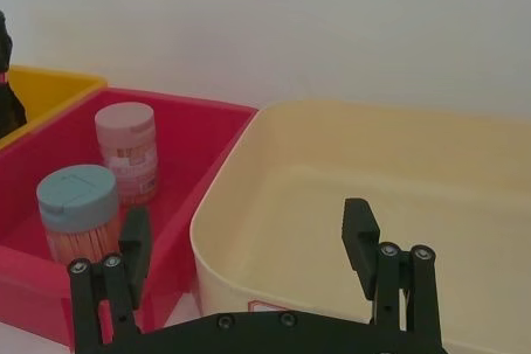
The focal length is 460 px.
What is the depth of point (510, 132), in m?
0.391
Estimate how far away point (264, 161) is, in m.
0.427
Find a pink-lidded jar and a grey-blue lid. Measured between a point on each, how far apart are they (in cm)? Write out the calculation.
Pink-lidded jar: pixel (126, 127), depth: about 37.1 cm
Grey-blue lid: pixel (77, 198), depth: about 28.3 cm
Offset in the image plane: about 4.3 cm
Depth offset = 37.1 - 28.3 = 8.8 cm
Distance = sqrt(offset in the image plane^2 + depth offset^2) = sqrt(4.3^2 + 8.8^2) = 9.8 cm
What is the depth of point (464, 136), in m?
0.404
